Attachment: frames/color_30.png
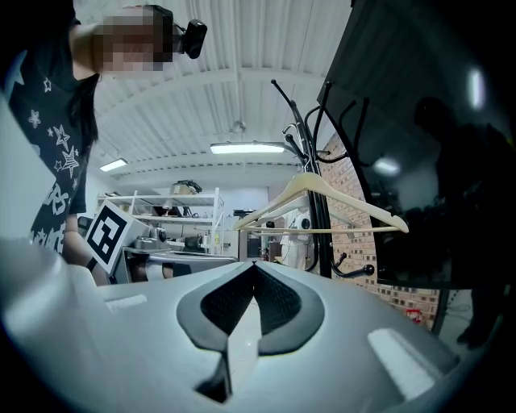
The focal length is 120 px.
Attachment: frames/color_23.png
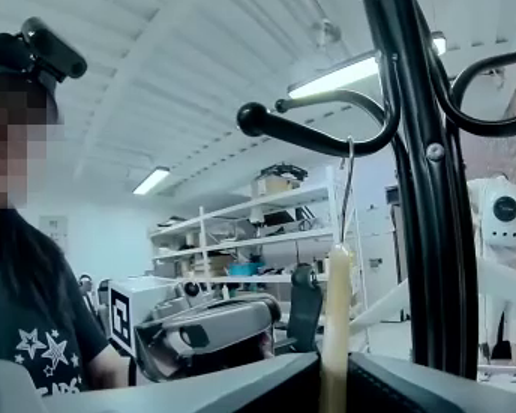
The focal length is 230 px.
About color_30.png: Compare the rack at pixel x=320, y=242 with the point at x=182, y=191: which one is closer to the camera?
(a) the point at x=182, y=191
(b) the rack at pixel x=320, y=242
b
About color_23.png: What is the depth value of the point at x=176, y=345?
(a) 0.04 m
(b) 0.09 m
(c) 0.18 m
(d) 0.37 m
c
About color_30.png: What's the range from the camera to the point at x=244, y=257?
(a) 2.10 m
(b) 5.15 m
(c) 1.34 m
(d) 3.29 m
d
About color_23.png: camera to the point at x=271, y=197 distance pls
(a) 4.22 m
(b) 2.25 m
b
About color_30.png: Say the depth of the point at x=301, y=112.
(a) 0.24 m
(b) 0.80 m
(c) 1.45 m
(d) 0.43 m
c
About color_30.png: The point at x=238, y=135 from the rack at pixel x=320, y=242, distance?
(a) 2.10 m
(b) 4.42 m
a
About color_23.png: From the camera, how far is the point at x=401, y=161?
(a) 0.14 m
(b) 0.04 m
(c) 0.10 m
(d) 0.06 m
a
